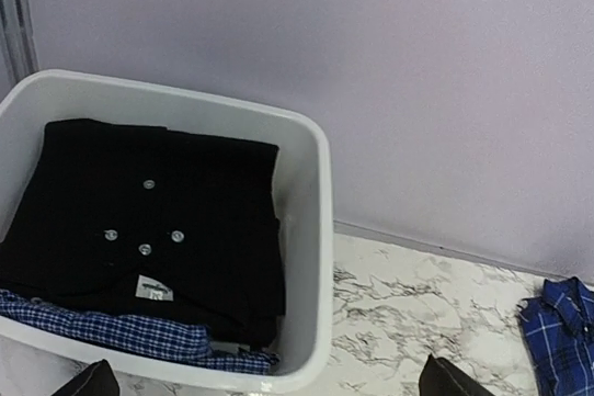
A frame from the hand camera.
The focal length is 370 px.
[request] To put the lighter checked cloth at (116, 330) at the black shirt at (149, 211), which way in the frame must it move? Choose up or down.
[1] down
[2] up
[reply] [2] up
[request] How far should the white bin at (307, 286) move left/right, up/down and forward/back, in the camera's frame, to reach where the black shirt at (149, 211) is?
[1] right 15.0 cm / up 5.9 cm / forward 6.2 cm
[2] left 15.0 cm / down 5.9 cm / forward 6.2 cm
[3] left 15.0 cm / up 5.9 cm / forward 6.2 cm
[4] right 15.0 cm / down 5.9 cm / forward 6.2 cm
[reply] [3] left 15.0 cm / up 5.9 cm / forward 6.2 cm
[request] To reach where the lighter checked cloth at (116, 330) sits, must the black shirt at (149, 211) move closer to the camera or farther from the camera?
[1] closer
[2] farther
[reply] [1] closer
[request] Imagine someone sliding the white bin at (307, 286) over to the lighter checked cloth at (116, 330). Right or left, in the image?
[1] right
[2] left
[reply] [2] left
